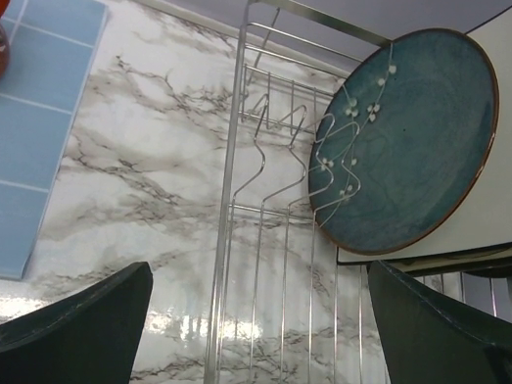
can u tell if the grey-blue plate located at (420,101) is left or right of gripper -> From what I can see, right.
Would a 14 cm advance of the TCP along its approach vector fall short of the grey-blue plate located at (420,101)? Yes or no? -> Yes.
